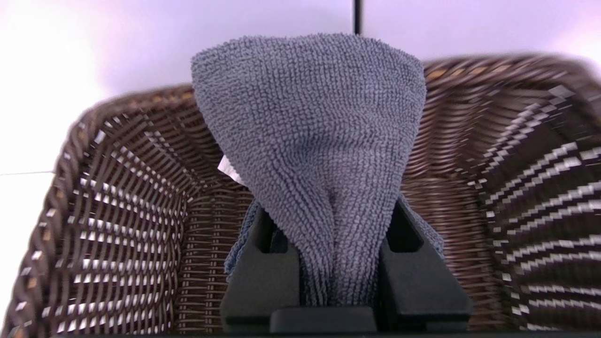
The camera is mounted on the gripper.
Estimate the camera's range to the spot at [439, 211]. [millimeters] That's 228 mm.
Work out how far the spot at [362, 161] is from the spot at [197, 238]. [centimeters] Around 20.3 cm, point to point.
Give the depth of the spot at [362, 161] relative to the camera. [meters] It's about 0.082 m away.
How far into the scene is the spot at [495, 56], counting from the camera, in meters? Roughly 0.169 m.
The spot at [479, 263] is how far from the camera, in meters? Maybe 0.209 m.
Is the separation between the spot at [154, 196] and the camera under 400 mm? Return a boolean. true
